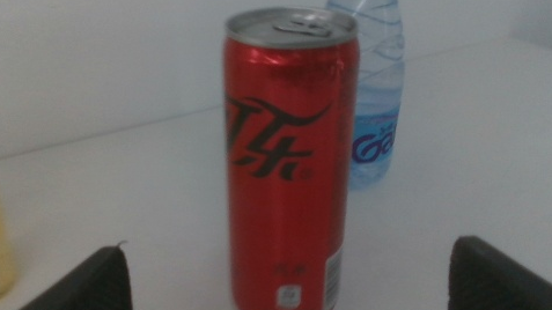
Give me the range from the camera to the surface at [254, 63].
7.5 inches.

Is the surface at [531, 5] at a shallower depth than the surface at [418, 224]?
Nope

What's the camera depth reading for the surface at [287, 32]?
Its depth is about 7.8 inches.

